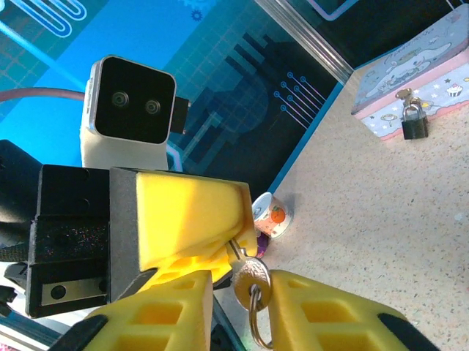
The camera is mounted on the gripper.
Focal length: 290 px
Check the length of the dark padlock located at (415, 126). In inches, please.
Approx. 2.0in.
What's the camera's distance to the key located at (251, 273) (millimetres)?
Approx. 91mm.
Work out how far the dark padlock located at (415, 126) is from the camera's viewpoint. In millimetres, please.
Approx. 411mm.
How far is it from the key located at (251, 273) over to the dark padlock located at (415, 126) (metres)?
Approx. 0.424m.
